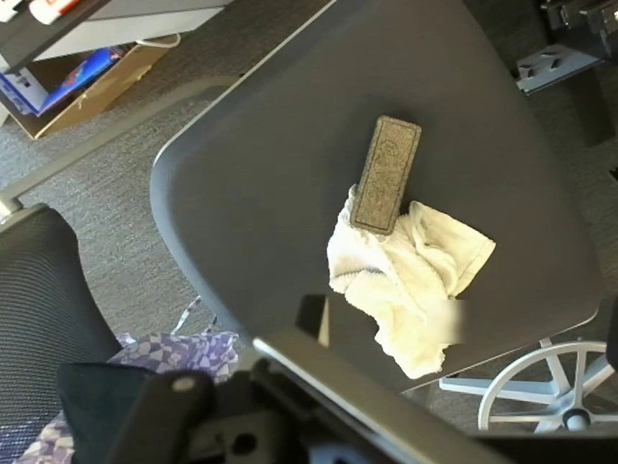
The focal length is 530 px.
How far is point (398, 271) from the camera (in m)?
0.604
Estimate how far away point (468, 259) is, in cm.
64.6
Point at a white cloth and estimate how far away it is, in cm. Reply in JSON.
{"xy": [401, 272], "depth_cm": 60.4}
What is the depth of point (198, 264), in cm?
70.4
